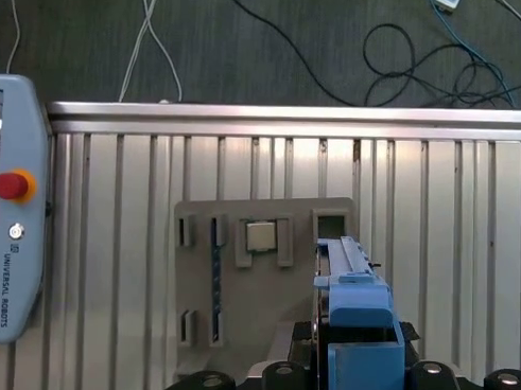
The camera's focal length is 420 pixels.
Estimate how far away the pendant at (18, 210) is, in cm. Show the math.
Physical size ≈ 28.9 cm
Opposite edges: (18, 75), (18, 337)
Size in pixels = 337 − 75 = 262 px
Depth = focal length × physical size ÷ size in pixels = 420 × 28.9 ÷ 262 = 46.3 cm
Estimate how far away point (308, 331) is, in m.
0.151
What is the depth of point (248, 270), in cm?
48.1
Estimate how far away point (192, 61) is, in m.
1.350
